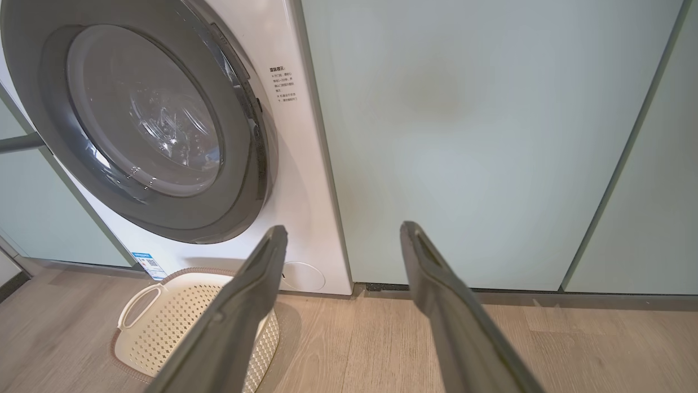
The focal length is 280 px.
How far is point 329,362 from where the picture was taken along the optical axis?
550 millimetres

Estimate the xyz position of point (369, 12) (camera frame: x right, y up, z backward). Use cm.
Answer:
(2.3, 21.0, -30.9)

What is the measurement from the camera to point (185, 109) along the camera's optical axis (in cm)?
43.8

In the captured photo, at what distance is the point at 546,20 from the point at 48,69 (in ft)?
2.339

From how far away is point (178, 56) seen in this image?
357 mm

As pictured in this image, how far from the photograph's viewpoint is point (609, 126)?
34.5 cm

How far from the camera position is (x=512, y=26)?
0.298 m

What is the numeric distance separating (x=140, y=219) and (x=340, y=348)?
494 millimetres

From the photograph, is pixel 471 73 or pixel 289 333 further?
pixel 289 333

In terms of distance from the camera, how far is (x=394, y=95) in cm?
36.1

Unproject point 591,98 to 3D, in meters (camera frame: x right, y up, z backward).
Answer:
(0.295, 0.120, -0.329)

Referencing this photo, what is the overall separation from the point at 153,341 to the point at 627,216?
35.40 inches

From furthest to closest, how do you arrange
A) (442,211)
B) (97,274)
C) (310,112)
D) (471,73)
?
(97,274), (442,211), (310,112), (471,73)

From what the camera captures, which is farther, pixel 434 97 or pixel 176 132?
pixel 176 132

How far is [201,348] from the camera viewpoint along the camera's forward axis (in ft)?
0.196

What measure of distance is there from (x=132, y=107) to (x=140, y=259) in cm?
43.7

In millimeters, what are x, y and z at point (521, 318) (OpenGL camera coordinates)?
(361, -255, -576)

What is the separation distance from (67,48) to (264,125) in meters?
0.336

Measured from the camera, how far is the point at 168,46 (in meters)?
0.355

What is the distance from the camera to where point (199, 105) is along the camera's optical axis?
0.419 m

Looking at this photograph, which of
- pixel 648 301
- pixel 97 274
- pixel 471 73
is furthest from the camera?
pixel 97 274

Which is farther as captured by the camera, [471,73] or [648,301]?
[648,301]

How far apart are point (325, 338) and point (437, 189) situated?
0.401m
